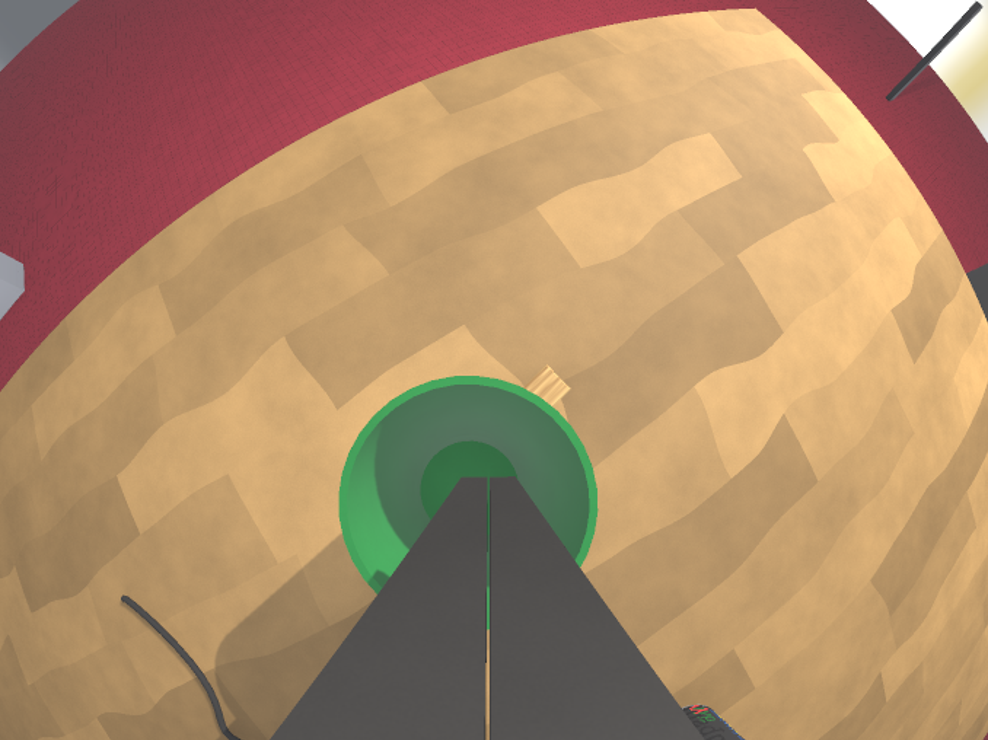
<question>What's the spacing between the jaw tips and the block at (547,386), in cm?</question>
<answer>11.1</answer>
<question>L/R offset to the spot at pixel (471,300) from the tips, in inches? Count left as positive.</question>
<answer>+0.4</answer>
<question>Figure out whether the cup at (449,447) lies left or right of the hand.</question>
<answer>left</answer>
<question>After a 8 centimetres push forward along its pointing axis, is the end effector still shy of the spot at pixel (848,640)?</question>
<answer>No.</answer>
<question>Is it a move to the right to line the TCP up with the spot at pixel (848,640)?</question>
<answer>Yes.</answer>
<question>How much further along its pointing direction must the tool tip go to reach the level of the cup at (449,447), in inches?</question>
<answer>4.3</answer>
